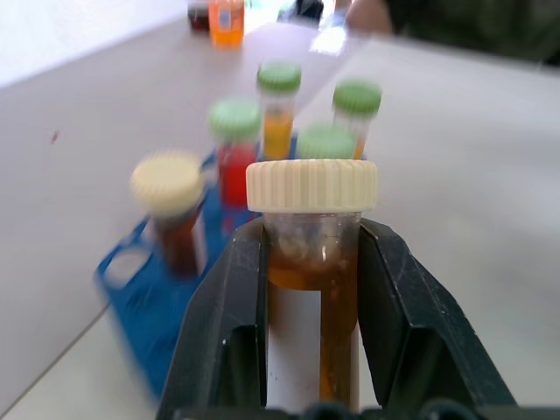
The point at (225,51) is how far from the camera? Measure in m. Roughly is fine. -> 0.64 m
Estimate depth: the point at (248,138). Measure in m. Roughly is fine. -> 0.23 m
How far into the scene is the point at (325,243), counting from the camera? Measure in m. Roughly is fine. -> 0.08 m
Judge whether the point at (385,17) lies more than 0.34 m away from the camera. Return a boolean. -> true
